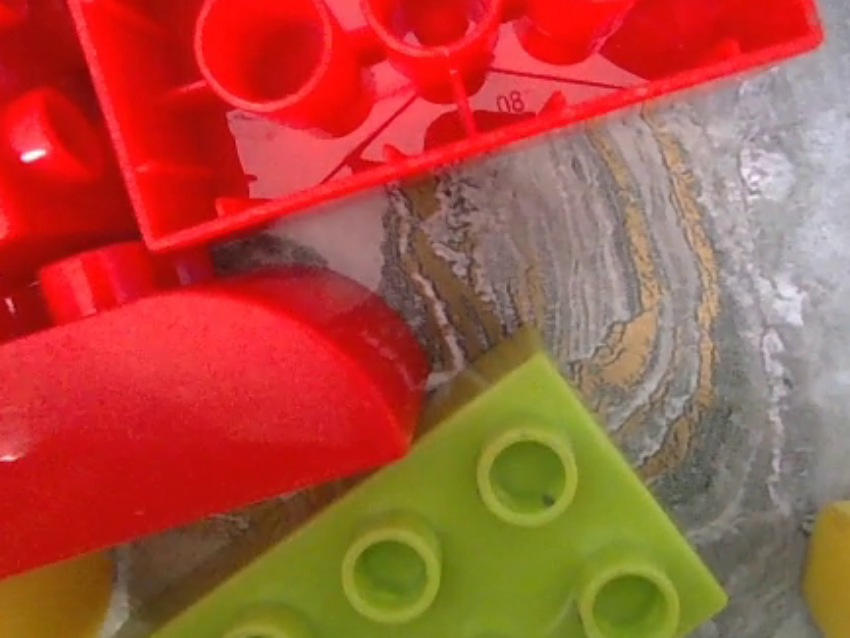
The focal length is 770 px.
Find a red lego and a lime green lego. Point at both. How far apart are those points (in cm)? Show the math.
Red lego: pixel (163, 407), depth ~ 6.3 cm
Lime green lego: pixel (503, 570), depth ~ 7.5 cm
Difference across the image ~ 3.4 cm
Depth difference = 7.5 - 6.3 = 1.2 cm
Distance = sqrt(difference across the image**2 + depth difference**2) = sqrt(3.4**2 + 1.2**2) = 3.6 cm
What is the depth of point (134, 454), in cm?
6.3
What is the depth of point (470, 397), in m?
0.077
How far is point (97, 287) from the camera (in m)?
0.066
